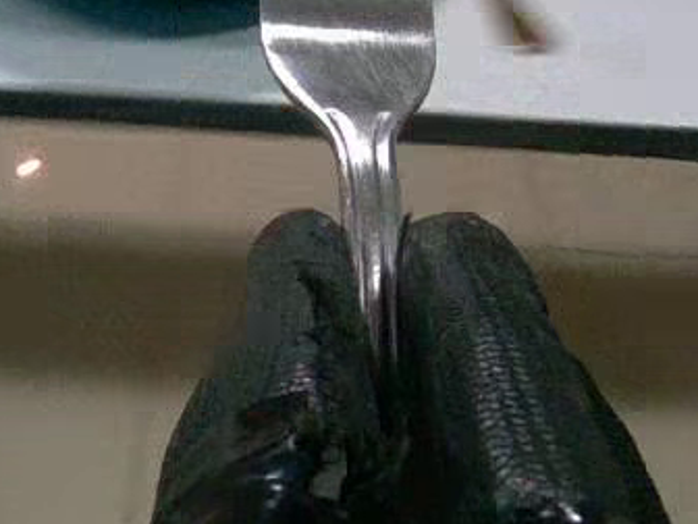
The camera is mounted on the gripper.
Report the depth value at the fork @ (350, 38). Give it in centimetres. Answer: 11.5 cm.
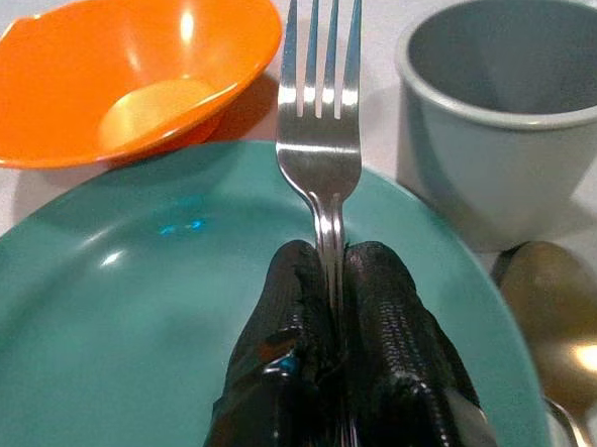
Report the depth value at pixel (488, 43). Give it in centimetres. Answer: 16.4 cm.
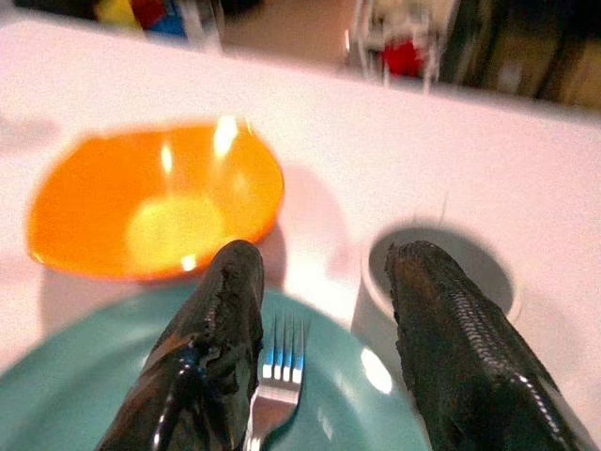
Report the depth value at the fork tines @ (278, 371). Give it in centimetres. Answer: 20.7 cm.
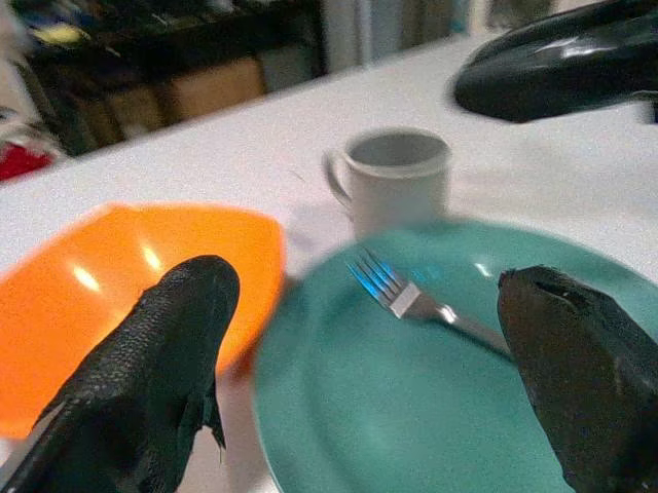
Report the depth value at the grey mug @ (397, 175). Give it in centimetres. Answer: 27.8 cm.
